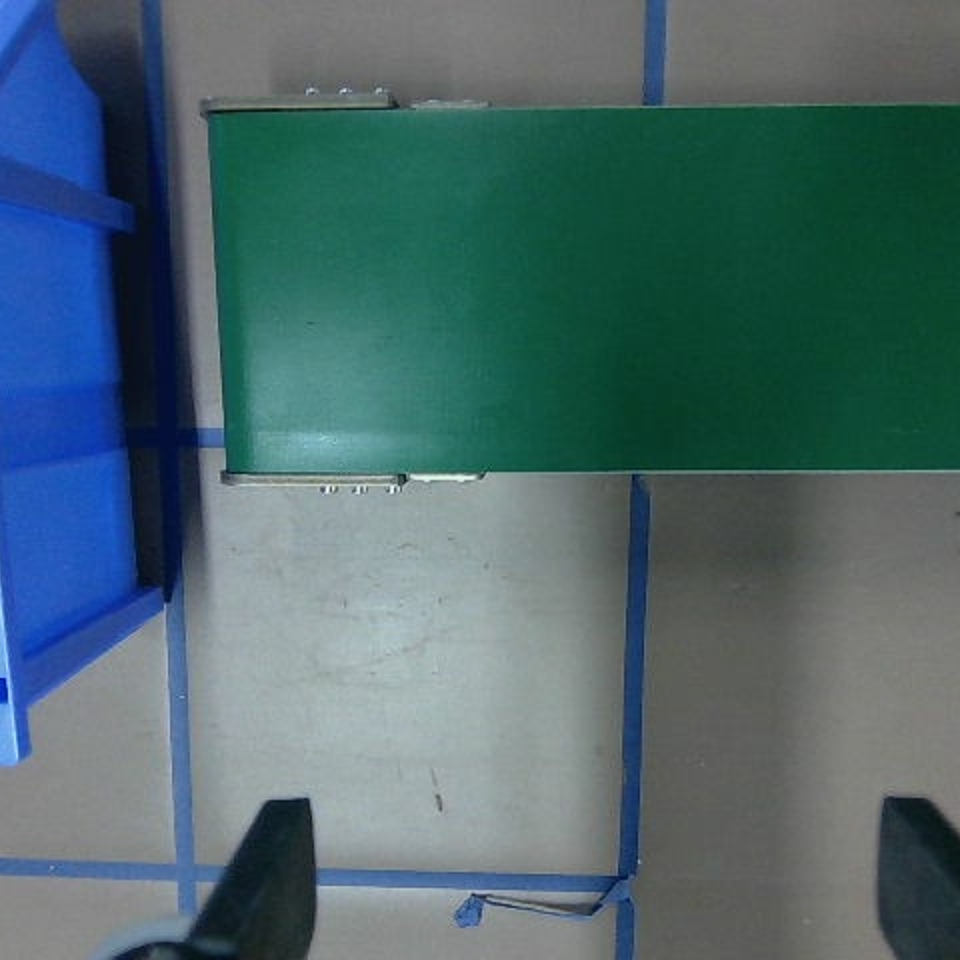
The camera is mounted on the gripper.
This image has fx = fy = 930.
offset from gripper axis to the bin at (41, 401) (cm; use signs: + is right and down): -21.9, -6.6
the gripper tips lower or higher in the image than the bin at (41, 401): lower
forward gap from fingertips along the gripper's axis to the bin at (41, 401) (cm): 23.2
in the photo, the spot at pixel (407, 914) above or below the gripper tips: below
